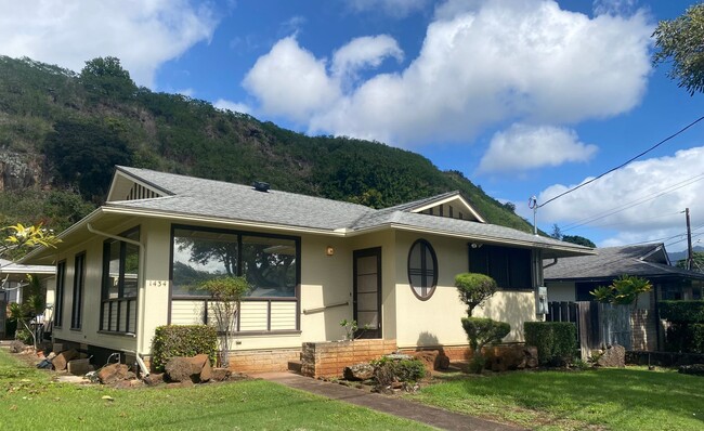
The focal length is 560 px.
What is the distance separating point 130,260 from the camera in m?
11.1

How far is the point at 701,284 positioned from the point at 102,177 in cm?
4402

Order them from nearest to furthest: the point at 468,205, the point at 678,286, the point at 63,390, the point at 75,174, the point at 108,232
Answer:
the point at 63,390, the point at 108,232, the point at 468,205, the point at 678,286, the point at 75,174

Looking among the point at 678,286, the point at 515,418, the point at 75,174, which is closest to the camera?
the point at 515,418

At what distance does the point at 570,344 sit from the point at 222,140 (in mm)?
52881

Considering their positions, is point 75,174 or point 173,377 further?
point 75,174

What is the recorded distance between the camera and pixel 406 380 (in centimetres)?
931

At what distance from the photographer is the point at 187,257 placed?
35.0ft

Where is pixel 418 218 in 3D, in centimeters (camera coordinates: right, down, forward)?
(161, 7, 1363)

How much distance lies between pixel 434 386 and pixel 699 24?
10.3 meters

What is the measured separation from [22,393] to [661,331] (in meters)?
16.1

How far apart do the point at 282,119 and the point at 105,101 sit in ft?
63.2

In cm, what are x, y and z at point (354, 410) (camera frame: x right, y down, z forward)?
(4, 253, 728)

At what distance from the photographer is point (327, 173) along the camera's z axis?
5562 cm

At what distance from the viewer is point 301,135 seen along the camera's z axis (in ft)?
208

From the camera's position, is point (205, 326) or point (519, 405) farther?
point (205, 326)

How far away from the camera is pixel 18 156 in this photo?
47.9m

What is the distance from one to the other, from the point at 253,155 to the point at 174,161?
7.96 meters

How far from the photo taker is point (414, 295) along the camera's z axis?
1230cm

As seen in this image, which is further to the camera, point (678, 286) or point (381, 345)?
point (678, 286)

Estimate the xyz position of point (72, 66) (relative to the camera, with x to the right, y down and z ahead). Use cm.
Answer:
(-3335, -1774, 6700)

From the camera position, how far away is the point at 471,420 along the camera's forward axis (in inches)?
274

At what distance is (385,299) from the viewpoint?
476 inches
